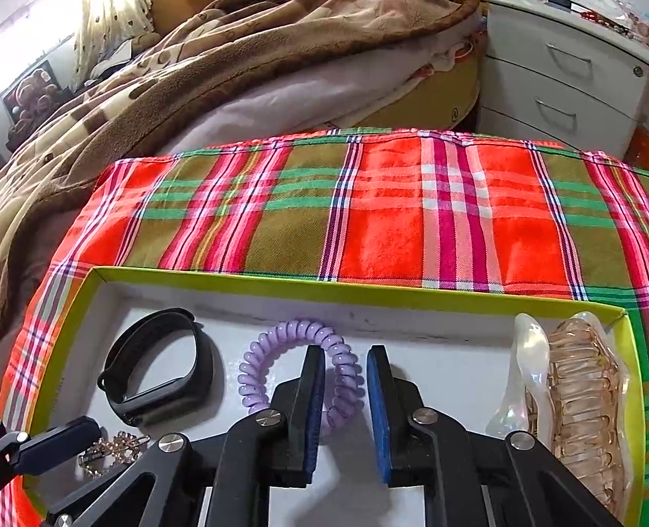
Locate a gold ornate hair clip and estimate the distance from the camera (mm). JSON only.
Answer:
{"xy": [113, 449], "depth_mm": 116}

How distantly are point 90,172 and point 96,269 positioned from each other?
0.963 ft

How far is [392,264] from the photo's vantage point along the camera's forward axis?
154 mm

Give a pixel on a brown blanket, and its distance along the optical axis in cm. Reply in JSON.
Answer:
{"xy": [242, 59], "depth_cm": 39.4}

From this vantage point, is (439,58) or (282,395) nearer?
(282,395)

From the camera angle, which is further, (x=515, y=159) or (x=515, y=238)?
(x=515, y=159)

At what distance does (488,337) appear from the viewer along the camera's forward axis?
11.6cm

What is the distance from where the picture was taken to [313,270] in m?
0.161

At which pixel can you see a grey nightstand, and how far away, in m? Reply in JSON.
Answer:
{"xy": [563, 69], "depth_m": 0.423}

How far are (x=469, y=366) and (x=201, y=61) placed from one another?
494mm

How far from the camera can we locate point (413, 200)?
17.2 cm

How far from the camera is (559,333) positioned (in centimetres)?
7.7

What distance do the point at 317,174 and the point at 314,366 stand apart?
0.440ft

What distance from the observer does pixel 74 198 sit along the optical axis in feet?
1.018

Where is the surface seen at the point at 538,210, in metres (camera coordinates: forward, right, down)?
(0.157, 0.127, -0.033)

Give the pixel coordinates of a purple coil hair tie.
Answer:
(294, 338)

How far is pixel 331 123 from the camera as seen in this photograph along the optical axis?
0.453m

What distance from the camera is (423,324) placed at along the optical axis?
0.121m

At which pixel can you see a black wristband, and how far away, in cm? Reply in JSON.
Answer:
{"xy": [160, 369], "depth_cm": 14.3}

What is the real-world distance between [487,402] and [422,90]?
0.603 m

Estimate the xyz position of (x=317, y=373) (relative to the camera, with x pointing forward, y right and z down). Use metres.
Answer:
(0.102, -0.003, 0.037)

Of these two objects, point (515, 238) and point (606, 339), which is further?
point (515, 238)
